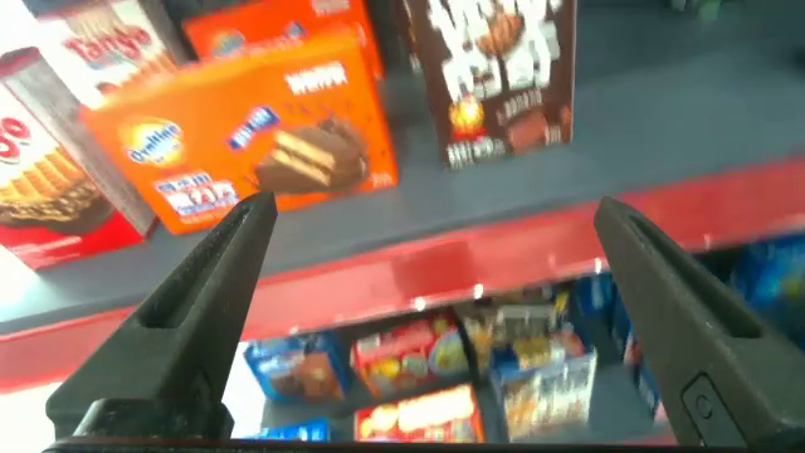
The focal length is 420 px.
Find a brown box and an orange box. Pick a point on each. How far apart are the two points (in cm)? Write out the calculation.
Brown box: pixel (496, 44), depth: about 24.0 cm
Orange box: pixel (260, 121), depth: about 25.1 cm
Gap in the image plane: about 14.6 cm
Depth gap = 25.1 - 24.0 = 1.1 cm
Straight-line distance = sqrt(gap in the image plane^2 + depth gap^2) = sqrt(14.6^2 + 1.1^2) = 14.6 cm
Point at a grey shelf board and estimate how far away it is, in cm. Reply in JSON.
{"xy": [692, 93], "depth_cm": 30.7}
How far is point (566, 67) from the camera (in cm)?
25.6
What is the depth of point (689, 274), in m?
0.092
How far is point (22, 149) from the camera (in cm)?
24.8
